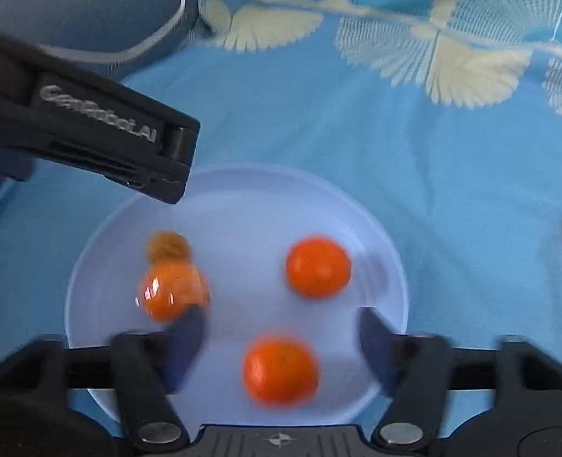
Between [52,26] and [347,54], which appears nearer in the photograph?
[52,26]

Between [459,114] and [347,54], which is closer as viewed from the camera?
[459,114]

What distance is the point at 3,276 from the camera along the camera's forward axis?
24.8 cm

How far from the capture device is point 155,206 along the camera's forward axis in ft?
0.889

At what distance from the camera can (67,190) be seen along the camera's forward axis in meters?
0.309

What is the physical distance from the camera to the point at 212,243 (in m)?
0.266

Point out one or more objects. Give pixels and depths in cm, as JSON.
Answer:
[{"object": "pale plate", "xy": [105, 245], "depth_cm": 24.6}]

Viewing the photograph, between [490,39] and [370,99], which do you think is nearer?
[370,99]

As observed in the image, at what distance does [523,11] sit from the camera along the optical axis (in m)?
0.396

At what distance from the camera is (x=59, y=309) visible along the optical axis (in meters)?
0.232

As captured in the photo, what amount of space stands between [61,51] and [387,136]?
310 millimetres

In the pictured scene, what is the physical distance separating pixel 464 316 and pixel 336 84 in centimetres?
26.8

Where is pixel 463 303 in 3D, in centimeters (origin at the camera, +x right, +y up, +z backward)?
(11.4, -4.7, -23.7)

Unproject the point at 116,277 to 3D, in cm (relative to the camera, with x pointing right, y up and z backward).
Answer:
(-10.2, -3.1, -24.1)

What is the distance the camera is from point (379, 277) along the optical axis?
23.7cm

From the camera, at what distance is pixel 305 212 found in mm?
274

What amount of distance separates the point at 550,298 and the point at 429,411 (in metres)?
0.231

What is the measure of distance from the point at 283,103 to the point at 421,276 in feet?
0.707
